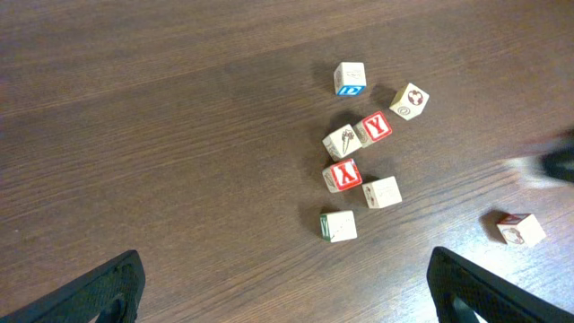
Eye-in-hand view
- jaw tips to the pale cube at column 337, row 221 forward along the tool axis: 19 centimeters
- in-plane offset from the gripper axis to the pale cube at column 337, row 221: 5 centimeters to the right / 13 centimeters down
